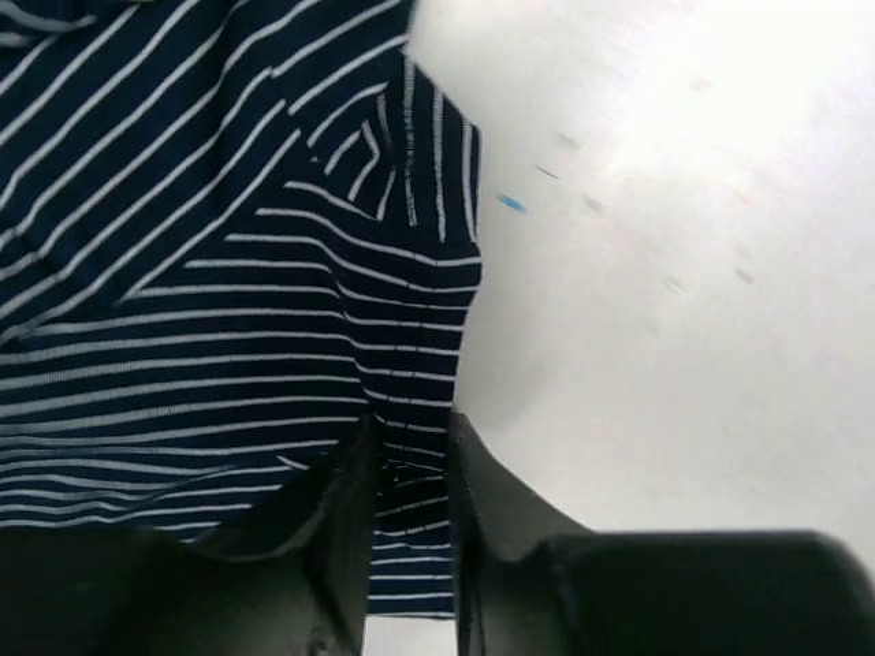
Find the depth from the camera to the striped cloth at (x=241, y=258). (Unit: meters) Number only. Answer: 0.125
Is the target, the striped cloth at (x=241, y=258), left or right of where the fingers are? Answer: left
